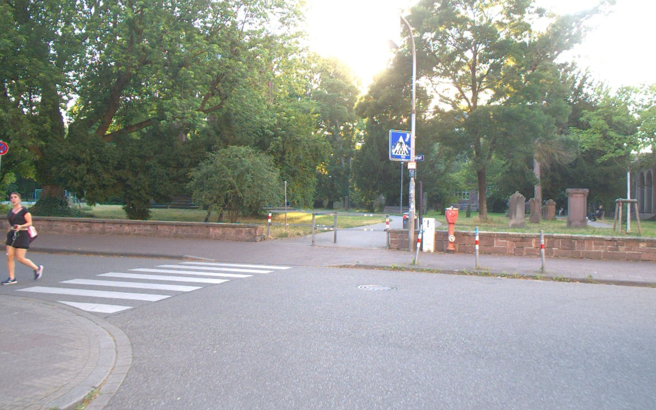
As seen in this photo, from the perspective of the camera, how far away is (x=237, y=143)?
23.6 meters

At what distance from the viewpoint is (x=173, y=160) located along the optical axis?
76.2 ft

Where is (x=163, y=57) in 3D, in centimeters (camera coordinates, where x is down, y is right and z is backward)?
(-579, -679, -2476)

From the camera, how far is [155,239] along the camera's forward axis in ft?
64.0

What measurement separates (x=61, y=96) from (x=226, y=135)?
7273 millimetres

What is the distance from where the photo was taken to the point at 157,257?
15.9 m

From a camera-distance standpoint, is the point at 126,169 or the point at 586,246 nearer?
the point at 586,246

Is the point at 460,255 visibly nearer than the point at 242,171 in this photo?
Yes

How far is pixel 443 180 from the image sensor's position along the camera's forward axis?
63.6m

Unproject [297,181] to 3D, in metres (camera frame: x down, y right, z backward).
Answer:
(-1.18, -1.59, -31.66)

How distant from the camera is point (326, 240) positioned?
63.6 ft

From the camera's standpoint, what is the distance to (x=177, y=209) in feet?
117

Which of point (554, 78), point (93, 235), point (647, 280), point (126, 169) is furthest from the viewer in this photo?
point (554, 78)

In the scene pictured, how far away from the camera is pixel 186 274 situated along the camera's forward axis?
1201cm

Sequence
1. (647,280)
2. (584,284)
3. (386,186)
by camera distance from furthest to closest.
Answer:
(386,186) → (647,280) → (584,284)

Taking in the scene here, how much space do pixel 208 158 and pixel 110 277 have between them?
406 inches

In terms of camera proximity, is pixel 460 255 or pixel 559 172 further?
pixel 559 172

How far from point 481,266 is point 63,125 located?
863 inches

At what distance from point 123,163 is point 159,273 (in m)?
13.1

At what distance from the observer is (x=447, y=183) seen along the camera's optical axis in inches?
2544

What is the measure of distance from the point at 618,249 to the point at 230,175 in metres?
12.3

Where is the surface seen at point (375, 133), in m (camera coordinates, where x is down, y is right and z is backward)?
(-6.86, 4.75, -60.05)

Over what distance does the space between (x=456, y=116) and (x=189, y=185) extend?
19.2 m
